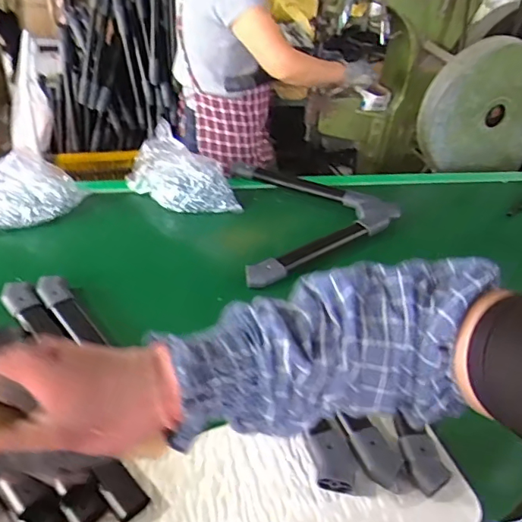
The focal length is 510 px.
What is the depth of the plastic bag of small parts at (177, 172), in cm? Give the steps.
Edges: (151, 137), (240, 212)
Physical span ≈ 28.2 cm
Span in pixels = √((240 - 151)² + (212 - 137)²) = 116 px
Distance = focal length × physical span / span in pixels = 510 × 28.2 / 116 = 124.0 cm
